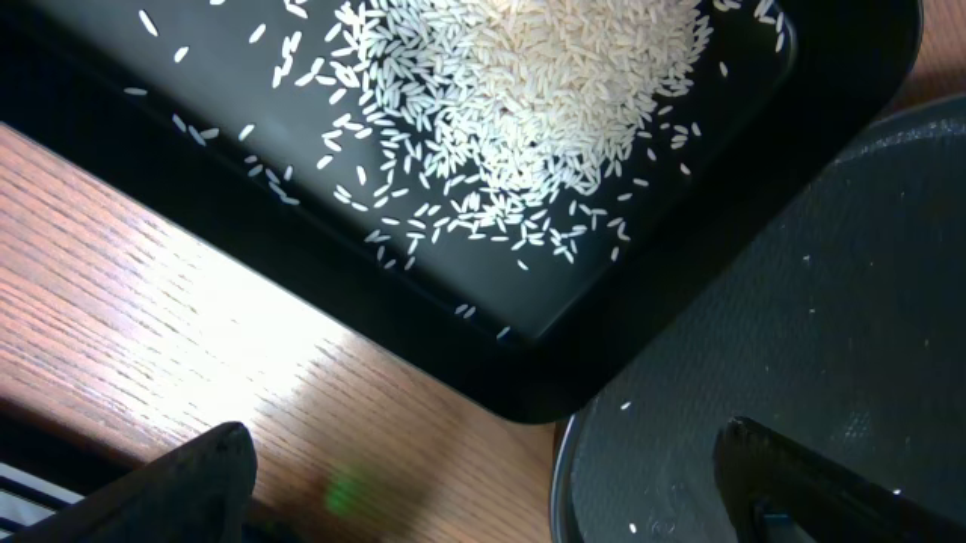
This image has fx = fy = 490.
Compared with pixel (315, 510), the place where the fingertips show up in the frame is higher.
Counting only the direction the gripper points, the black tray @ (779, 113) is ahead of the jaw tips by 0.12 m.
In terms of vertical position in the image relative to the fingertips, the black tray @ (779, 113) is further up.
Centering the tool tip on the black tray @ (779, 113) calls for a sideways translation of 0.11 m right.
